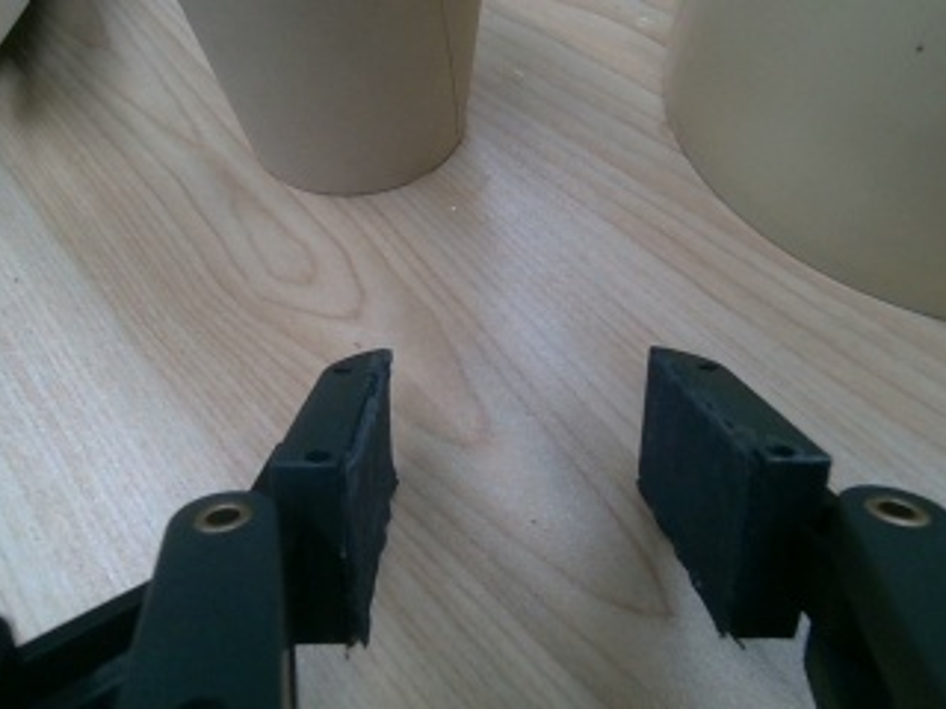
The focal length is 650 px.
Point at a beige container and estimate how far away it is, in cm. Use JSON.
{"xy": [344, 72], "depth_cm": 11.7}
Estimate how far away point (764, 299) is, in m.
0.129
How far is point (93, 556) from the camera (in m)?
0.102
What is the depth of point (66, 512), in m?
0.106
